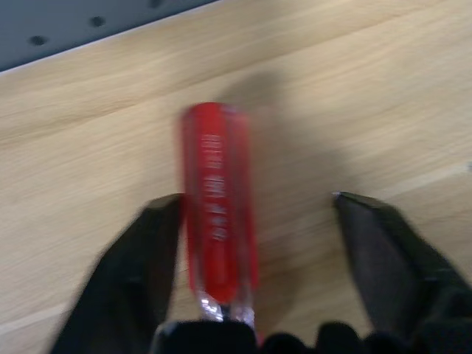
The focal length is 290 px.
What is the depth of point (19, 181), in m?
0.12
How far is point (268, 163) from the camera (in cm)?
11.1
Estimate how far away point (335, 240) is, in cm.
10.5
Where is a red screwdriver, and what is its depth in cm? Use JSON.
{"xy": [217, 222], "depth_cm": 9.1}
